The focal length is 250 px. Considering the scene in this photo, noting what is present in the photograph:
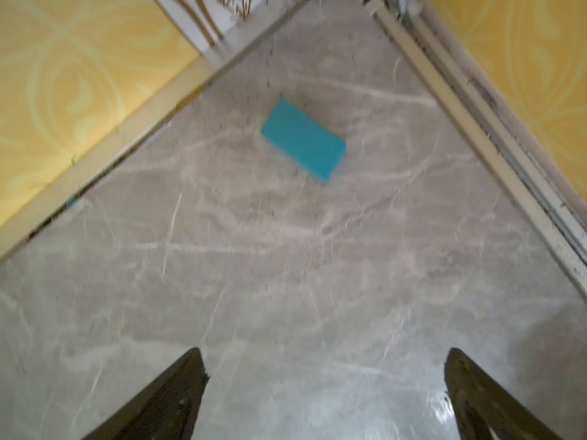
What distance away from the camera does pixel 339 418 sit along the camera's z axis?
189mm

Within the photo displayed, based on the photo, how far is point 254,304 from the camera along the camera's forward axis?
202 millimetres

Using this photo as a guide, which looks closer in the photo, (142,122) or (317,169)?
(317,169)

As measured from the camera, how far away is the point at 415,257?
18.2cm

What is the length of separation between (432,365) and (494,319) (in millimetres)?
56

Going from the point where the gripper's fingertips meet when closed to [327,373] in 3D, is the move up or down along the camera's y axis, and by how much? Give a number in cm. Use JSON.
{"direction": "down", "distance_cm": 6.2}

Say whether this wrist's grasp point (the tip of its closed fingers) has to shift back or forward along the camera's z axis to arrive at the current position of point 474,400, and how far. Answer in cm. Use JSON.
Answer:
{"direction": "back", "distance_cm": 2.4}

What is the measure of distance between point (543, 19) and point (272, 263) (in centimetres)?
25.0

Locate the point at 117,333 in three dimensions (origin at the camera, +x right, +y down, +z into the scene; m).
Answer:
(-0.148, 0.089, 0.223)

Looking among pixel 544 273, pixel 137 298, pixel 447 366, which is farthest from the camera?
pixel 137 298

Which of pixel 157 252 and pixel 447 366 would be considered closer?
pixel 447 366

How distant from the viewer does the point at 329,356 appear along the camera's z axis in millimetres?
192

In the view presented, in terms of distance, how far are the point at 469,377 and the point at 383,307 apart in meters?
0.11

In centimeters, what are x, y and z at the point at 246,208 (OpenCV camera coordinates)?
(-3.7, -0.8, 20.5)

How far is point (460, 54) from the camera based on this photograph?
21.6 cm

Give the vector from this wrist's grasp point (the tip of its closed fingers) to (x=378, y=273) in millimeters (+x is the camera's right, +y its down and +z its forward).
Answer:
(58, -12, 91)

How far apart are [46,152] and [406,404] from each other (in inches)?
13.62

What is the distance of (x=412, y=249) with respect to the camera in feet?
0.60

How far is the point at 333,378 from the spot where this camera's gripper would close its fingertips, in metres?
0.12

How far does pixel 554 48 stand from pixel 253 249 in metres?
0.26

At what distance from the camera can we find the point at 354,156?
0.627ft

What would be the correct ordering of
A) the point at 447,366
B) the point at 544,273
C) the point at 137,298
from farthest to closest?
1. the point at 137,298
2. the point at 544,273
3. the point at 447,366

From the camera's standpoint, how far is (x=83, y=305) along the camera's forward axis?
228mm

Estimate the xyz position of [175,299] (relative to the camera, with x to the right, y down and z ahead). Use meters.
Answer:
(-0.097, 0.062, 0.214)

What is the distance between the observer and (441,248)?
0.18 metres
